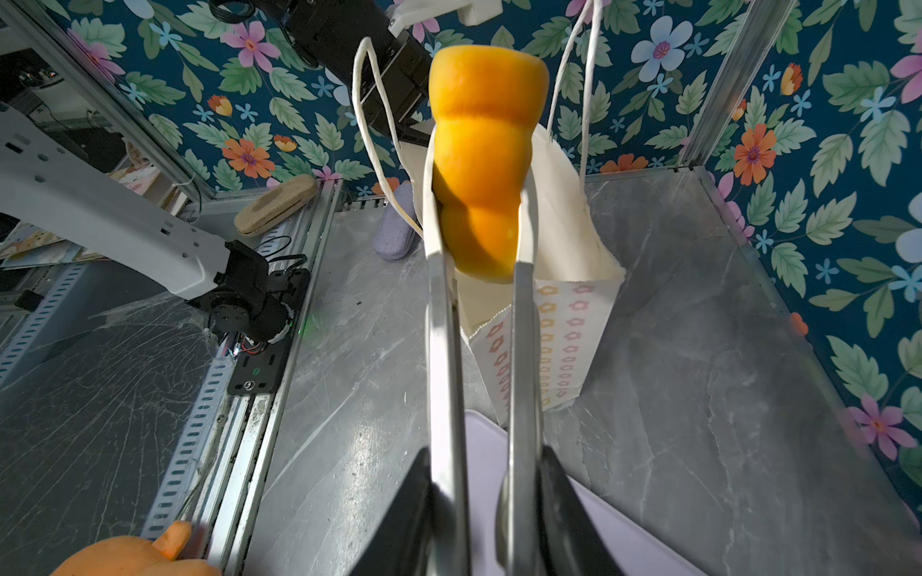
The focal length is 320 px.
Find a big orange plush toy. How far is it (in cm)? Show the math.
Location: (488, 82)
Edges: (434, 152), (527, 170)
Size in the image = sqrt((527 - 434)^2 + (170 - 152)^2) = 95 px
Actual size: about 3.8 cm
Depth = focal length * actual size / size in the image = 320 * 3.8 / 95 = 12.8 cm
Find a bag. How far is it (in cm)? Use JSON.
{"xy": [584, 294], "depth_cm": 22.2}
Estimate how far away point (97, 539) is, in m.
0.380
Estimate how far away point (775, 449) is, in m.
0.374
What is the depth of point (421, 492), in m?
0.072
